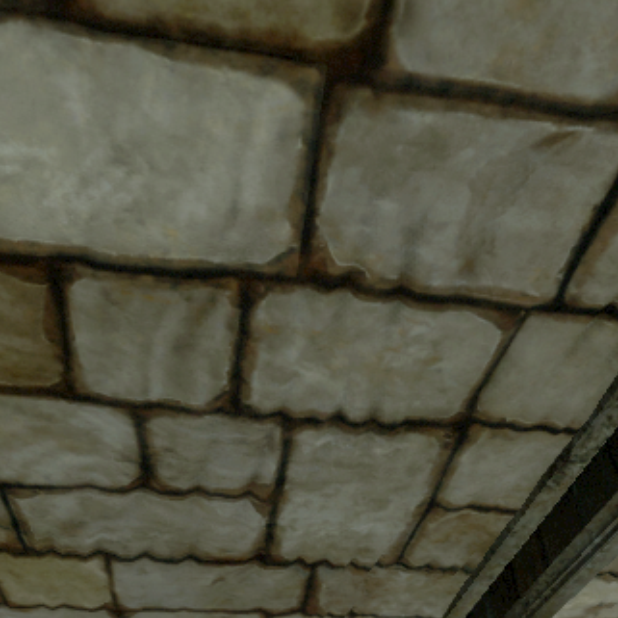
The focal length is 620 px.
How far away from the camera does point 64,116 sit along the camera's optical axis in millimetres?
830

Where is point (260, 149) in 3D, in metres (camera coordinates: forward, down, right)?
(0.86, -0.22, -0.06)

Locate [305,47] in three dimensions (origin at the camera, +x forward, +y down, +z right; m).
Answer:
(0.77, -0.32, 0.00)

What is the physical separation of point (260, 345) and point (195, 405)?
0.21 metres

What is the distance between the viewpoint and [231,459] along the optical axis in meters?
1.37

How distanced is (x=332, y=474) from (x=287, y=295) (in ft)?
1.83

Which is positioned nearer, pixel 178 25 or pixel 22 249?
pixel 178 25

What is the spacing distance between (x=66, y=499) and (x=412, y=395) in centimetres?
87

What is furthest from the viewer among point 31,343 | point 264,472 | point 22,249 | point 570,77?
point 264,472

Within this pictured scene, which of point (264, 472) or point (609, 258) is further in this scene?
point (264, 472)

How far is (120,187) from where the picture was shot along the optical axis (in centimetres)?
90

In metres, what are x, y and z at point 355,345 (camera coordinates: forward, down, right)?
(1.12, 0.07, 0.09)

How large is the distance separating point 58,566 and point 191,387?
92 centimetres

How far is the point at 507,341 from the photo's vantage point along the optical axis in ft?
3.64

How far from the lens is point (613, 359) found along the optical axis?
1.15m

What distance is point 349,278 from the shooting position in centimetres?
103

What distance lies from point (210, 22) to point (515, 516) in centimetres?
136

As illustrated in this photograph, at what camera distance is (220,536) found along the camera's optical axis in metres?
1.61

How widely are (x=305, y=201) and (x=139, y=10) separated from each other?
321 millimetres

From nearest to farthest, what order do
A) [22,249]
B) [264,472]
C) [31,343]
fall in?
[22,249]
[31,343]
[264,472]

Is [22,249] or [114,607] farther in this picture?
[114,607]

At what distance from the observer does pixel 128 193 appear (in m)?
0.90

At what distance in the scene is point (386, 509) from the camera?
152 centimetres
